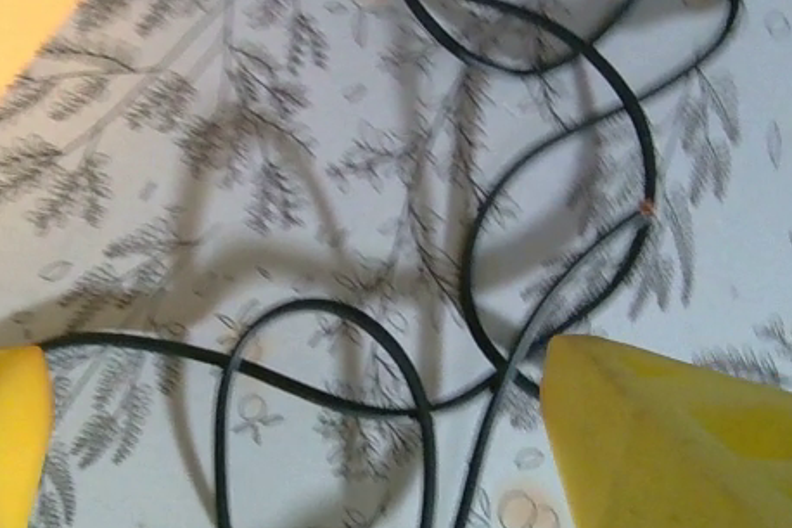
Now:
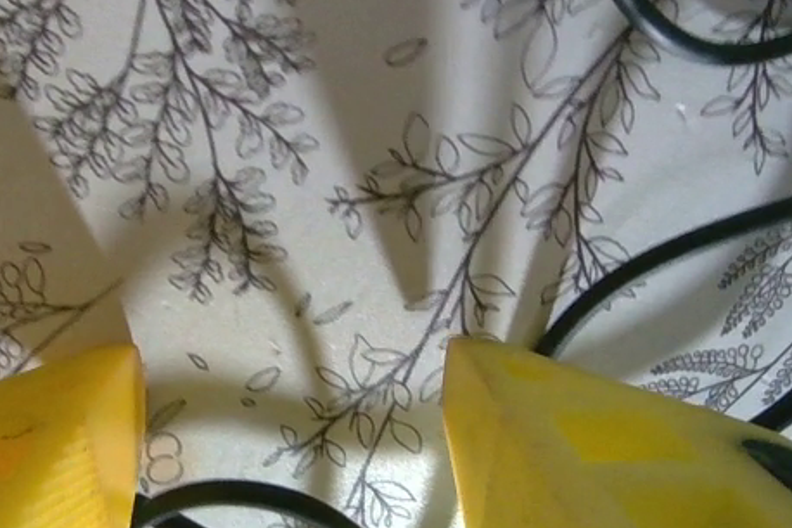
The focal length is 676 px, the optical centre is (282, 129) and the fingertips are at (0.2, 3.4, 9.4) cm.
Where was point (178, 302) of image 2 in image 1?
[251, 235]
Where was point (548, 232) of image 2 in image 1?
[454, 181]
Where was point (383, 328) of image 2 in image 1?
[368, 246]
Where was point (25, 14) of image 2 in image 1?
[172, 92]
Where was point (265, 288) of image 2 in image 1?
[300, 225]
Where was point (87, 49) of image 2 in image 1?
[200, 105]
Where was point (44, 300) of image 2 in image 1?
[177, 239]
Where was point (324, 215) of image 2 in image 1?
[326, 180]
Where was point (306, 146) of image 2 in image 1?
[313, 145]
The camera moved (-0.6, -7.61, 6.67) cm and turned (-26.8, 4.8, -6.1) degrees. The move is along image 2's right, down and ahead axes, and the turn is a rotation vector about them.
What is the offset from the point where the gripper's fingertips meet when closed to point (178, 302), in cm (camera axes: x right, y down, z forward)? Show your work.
In image 1: (251, 235)
Lens distortion: small
Without the rotation = (251, 235) rotated by (26.8, -4.8, 6.1) degrees = (197, -97)
Parallax in y = -97 - 302 = -399 px
Pixels from centre = -97 - 129 = -226 px
Depth = (focal length × move down - pixels from centre × move ahead) / parallax = (676 × (-7.61) - (-226) × 6.67) / (-399) = (-5144.36 - (-1507.42)) / (-399) = -3636.94 / (-399) = 9.1 cm
Right of the camera = (x - centre x) × depth / focal length = (178 - 282) × 9.1 / 676 = -1.4 cm
Down from the camera = (y - centre y) × depth / focal length = (302 - 129) × 9.1 / 676 = 2.3 cm
Offset = (right, down, depth) - fingertips = (-1.4, 2.3, 9.1) - (0.2, 3.4, 9.4) = (-1.6, -1.1, -0.3) cm
Is that point where the fingertips would close? maybe
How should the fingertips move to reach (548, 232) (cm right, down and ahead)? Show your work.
In image 1: (454, 181)
Lens distortion: small
Without the rotation = (454, 181) rotated by (26.8, -4.8, 6.1) degrees = (415, -130)
Parallax in y = -130 - 232 = -362 px
Pixels from centre = -130 - 129 = -259 px
Depth = (focal length × move down - pixels from centre × move ahead) / parallax = (676 × (-7.61) - (-259) × 6.67) / (-362) = (-5144.36 - (-1727.53)) / (-362) = -3416.83 / (-362) = 9.4 cm
Right of the camera = (x - centre x) × depth / focal length = (548 - 282) × 9.4 / 676 = 3.7 cm
Down from the camera = (y - centre y) × depth / focal length = (232 - 129) × 9.4 / 676 = 1.4 cm
Offset = (right, down, depth) - fingertips = (3.7, 1.4, 9.4) - (0.2, 3.4, 9.4) = (3.5, -2.0, 0.0) cm
Is that point where the fingertips would close? maybe
